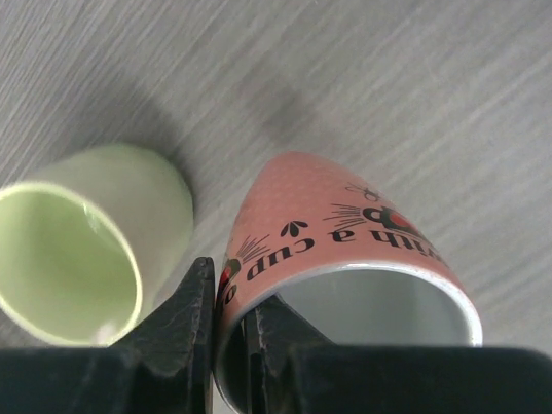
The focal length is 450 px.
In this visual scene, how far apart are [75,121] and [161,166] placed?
2.64 inches

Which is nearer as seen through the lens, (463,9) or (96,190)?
(96,190)

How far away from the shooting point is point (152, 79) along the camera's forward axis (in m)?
0.246

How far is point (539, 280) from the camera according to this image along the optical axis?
0.256 metres

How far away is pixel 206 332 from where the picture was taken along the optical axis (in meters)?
0.088

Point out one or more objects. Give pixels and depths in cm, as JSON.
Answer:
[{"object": "salmon printed cup", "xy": [344, 235], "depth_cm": 10.7}, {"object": "pale green cup", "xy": [77, 235], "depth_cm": 26.1}]

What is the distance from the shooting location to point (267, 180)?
0.516ft

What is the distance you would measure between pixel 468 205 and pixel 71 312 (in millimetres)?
219

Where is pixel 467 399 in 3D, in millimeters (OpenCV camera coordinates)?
(14, 14, 33)

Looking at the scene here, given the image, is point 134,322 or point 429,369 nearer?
point 429,369

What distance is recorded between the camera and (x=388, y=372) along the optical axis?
0.034 metres

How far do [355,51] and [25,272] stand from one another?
20.3cm

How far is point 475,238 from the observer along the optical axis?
9.94 inches

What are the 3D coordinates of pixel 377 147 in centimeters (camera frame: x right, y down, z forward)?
(5.3, -3.2, 24.2)

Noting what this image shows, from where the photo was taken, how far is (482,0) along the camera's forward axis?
0.691ft

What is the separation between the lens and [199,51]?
9.32 inches

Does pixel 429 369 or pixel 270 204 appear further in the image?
pixel 270 204

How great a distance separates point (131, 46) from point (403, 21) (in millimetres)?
142
